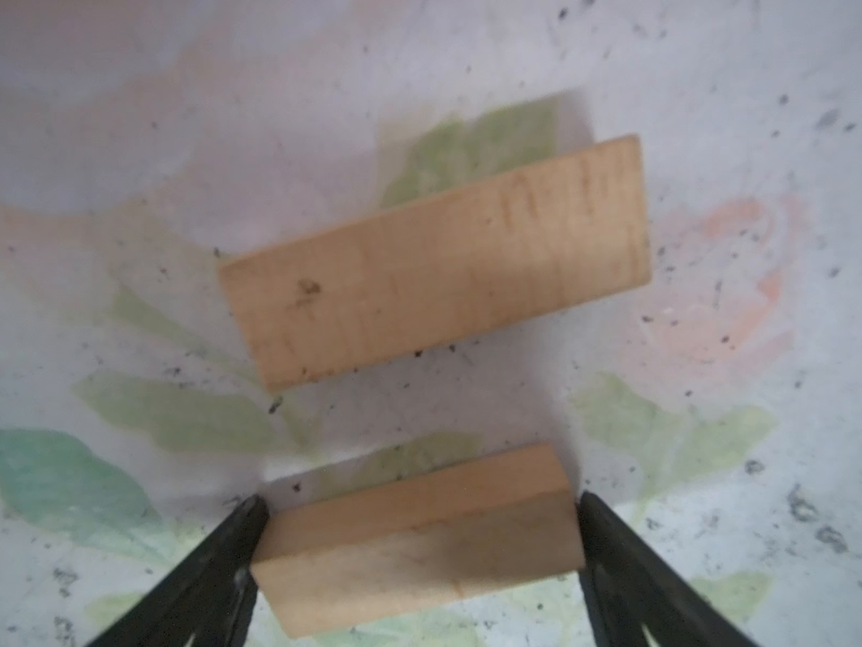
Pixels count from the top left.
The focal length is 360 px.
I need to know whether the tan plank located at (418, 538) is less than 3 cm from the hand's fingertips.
yes

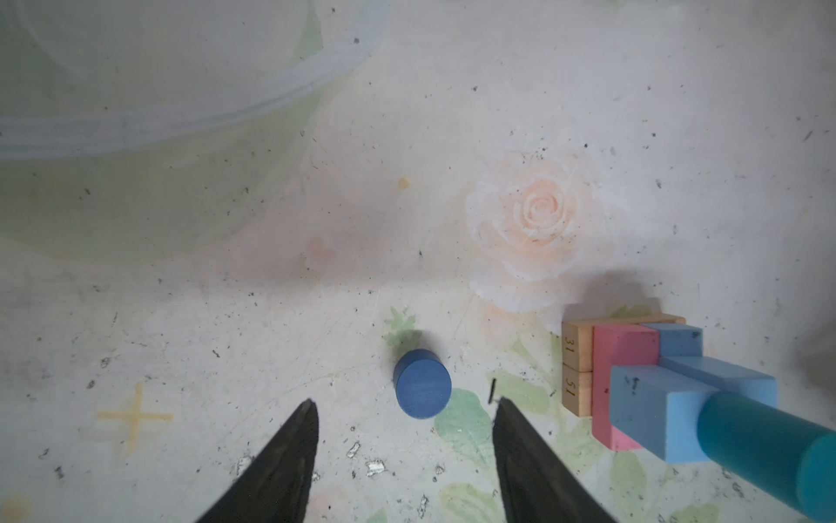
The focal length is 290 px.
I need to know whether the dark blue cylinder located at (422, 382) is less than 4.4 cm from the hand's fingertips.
no

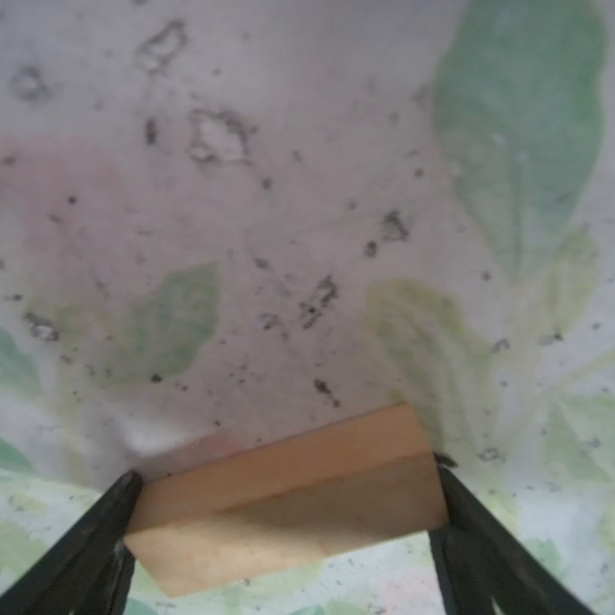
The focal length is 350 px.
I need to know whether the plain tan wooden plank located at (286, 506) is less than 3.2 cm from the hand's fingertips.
yes

